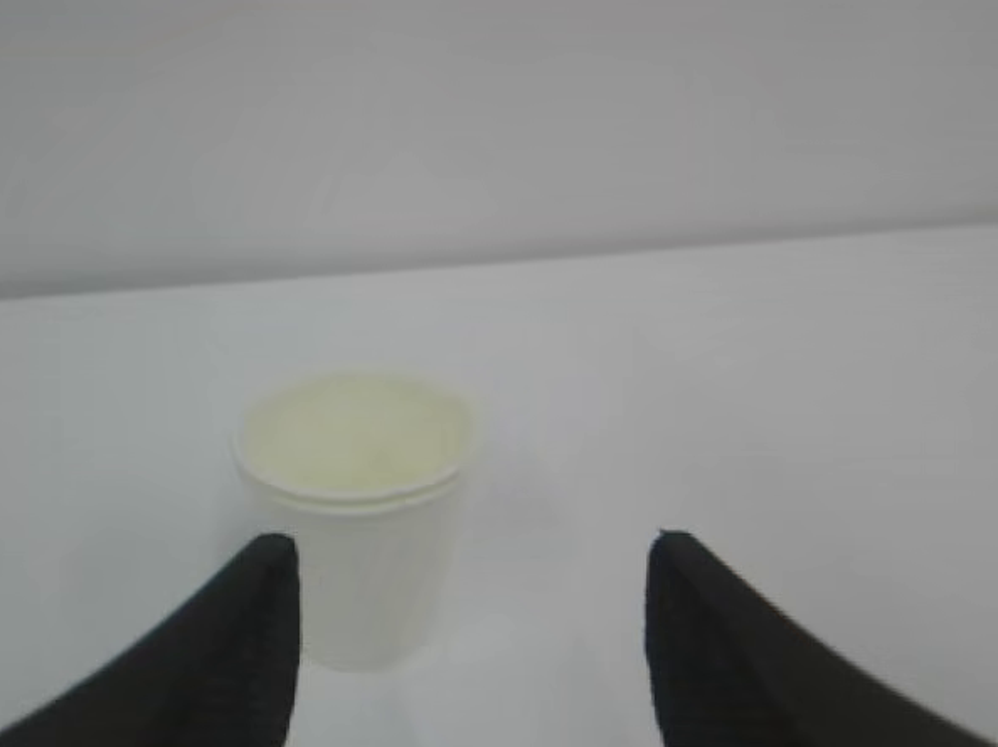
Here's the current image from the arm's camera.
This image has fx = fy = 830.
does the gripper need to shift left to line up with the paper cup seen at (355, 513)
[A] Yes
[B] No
A
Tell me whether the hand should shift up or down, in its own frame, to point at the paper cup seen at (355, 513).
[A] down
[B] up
A
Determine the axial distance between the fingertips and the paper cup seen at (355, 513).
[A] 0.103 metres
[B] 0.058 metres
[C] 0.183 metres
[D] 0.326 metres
A
